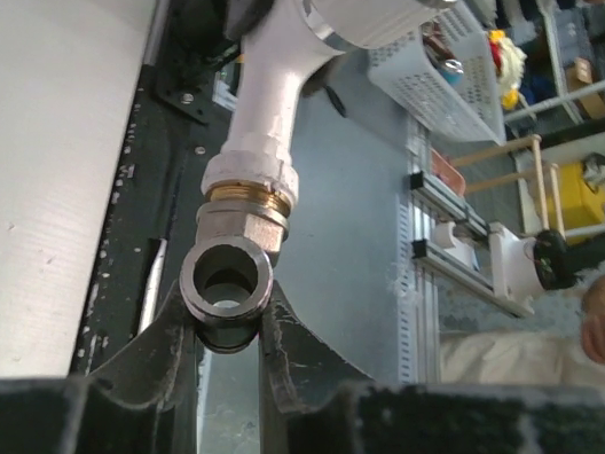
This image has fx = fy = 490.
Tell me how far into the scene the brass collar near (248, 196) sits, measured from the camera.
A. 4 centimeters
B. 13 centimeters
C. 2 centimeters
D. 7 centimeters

B.

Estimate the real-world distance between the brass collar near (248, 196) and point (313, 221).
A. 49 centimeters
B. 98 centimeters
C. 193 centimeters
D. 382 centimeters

A.

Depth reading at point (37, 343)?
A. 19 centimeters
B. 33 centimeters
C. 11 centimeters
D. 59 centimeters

B.

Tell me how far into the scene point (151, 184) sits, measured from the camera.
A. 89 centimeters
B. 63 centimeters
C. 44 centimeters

C.

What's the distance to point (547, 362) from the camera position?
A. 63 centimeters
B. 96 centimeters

B.

